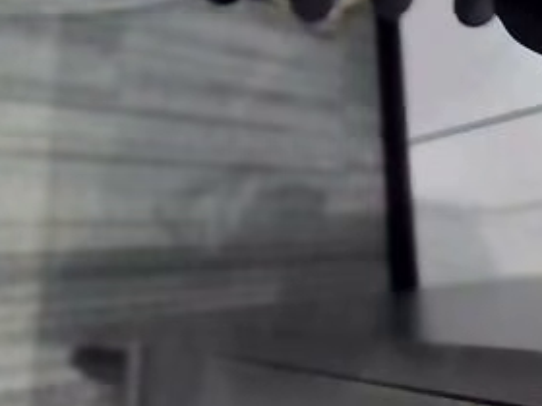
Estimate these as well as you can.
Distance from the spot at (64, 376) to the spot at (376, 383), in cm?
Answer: Around 47.8 cm
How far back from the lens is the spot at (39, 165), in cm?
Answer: Around 61.7 cm
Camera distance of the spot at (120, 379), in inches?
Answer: Around 25.3 in
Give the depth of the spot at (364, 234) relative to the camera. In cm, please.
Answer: Around 82.9 cm
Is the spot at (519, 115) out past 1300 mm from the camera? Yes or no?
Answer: No
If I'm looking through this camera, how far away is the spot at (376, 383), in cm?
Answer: Around 20.9 cm
